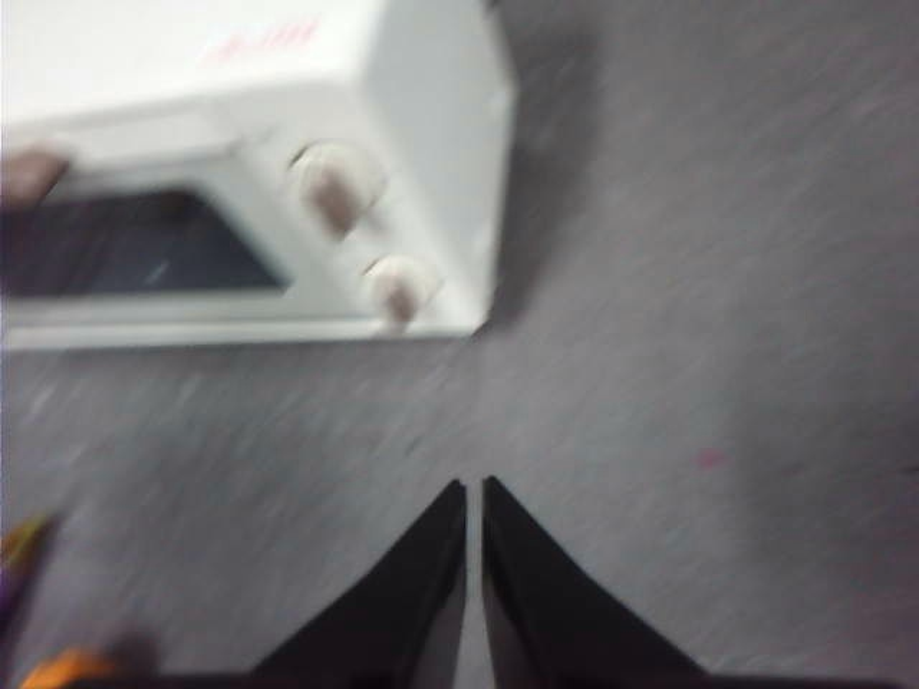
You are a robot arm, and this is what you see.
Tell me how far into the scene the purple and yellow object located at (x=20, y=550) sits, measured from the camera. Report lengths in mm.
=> 392 mm.
